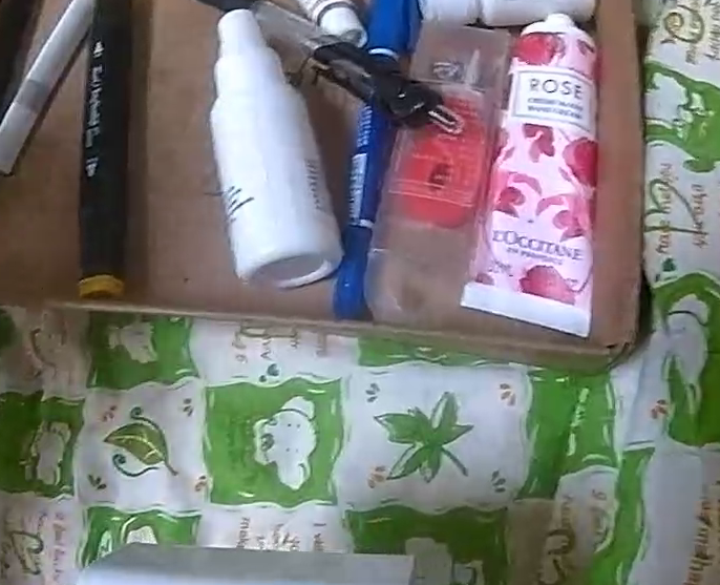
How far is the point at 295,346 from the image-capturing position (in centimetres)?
19.0

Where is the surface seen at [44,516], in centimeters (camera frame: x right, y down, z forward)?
(-10.8, 7.4, 19.2)

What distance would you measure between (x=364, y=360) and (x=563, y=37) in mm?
121

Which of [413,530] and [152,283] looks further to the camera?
[152,283]

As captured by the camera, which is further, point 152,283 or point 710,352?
point 152,283

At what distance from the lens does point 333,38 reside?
202mm

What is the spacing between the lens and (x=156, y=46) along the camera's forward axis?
0.782 feet

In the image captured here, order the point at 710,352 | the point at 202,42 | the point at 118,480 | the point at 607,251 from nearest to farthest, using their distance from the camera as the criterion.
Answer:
the point at 710,352, the point at 607,251, the point at 118,480, the point at 202,42

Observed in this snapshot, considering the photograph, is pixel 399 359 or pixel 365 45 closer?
pixel 399 359

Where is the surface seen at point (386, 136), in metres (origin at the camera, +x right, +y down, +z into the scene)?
(0.009, -0.049, 0.198)

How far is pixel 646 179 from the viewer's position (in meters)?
0.153

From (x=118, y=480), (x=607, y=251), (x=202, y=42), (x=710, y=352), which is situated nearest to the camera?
(x=710, y=352)

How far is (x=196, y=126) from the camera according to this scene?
22.1 cm

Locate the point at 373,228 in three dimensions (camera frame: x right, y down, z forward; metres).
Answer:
(0.004, -0.019, 0.187)

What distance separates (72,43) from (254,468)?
194 mm

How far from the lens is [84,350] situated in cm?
21.1

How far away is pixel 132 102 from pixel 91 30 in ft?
0.127

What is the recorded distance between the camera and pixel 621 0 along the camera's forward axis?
17.6cm

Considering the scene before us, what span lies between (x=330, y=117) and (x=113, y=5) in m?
0.108

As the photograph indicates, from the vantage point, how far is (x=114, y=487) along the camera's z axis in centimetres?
19.1

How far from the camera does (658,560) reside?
0.389 ft

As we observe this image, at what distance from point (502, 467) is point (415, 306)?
0.051 m

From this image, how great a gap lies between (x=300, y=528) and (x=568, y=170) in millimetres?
131
